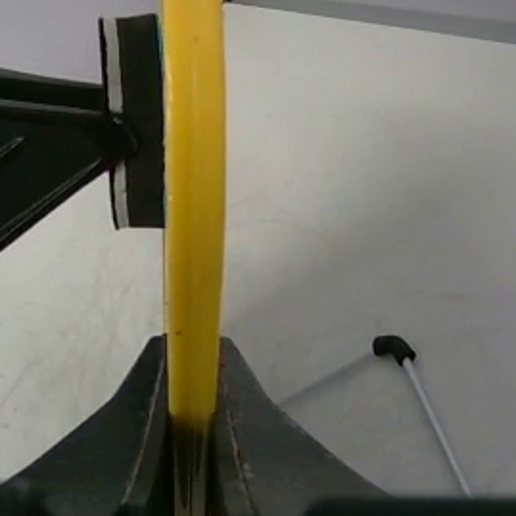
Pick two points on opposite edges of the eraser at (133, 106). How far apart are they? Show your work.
Physical span ≈ 7.0 cm
Edges: (128, 17), (140, 227)
Span in pixels = sqrt((140 - 128)^2 + (227 - 17)^2) = 210 px
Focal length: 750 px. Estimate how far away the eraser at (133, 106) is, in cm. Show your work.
Depth = focal length * physical span / span in pixels = 750 * 7.0 / 210 = 25.0 cm
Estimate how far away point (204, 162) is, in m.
0.08
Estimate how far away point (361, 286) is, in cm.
46.3
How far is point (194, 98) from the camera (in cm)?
8.0
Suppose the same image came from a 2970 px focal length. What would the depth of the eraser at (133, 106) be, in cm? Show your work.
Depth = focal length * physical span / span in pixels = 2970 * 7.0 / 210 = 99.0 cm
